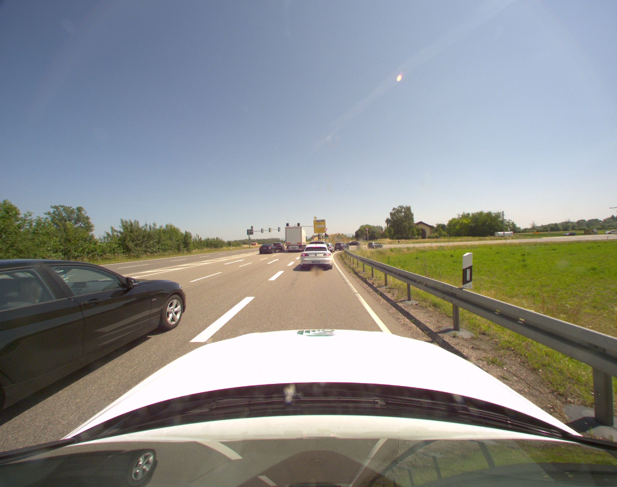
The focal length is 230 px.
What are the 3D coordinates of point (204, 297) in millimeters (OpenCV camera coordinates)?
(-3124, 1583, 6669)

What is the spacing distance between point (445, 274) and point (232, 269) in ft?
60.5

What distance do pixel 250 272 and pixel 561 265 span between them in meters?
29.8

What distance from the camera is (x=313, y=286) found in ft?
25.7

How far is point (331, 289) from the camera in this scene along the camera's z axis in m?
7.37

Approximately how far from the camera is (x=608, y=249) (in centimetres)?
3639

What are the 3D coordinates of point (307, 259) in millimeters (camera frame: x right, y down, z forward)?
(-274, 901, 12478)

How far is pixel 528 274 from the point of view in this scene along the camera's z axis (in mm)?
19249

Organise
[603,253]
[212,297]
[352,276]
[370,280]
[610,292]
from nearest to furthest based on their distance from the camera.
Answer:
[212,297], [370,280], [352,276], [610,292], [603,253]

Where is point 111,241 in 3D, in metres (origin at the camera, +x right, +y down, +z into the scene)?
(-22.14, -0.06, 25.33)

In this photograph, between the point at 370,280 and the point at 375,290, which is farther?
the point at 370,280

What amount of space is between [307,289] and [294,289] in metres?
0.43

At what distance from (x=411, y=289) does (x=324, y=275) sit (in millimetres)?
4405

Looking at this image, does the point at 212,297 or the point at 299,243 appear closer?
the point at 212,297

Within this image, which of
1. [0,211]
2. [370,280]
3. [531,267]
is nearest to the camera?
[370,280]

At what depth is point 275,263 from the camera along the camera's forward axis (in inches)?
674

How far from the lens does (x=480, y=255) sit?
34.9 metres

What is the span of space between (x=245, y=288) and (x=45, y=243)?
23.9m

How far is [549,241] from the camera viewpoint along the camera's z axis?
53.1m

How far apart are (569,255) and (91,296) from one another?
46153 millimetres

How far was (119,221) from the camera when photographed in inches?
1082

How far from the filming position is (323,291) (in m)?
7.23

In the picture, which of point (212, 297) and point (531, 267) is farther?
point (531, 267)
